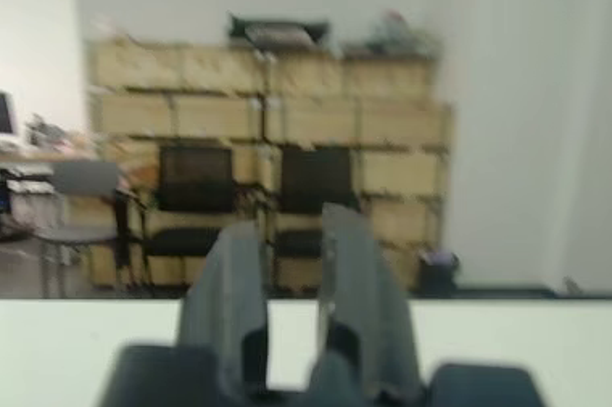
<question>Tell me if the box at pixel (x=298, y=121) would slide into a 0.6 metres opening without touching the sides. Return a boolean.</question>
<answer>true</answer>
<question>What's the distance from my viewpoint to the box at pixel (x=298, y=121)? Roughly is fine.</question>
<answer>Approximately 272 centimetres.</answer>
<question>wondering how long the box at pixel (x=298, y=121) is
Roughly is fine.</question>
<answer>I make the box at pixel (x=298, y=121) about 51 centimetres.</answer>
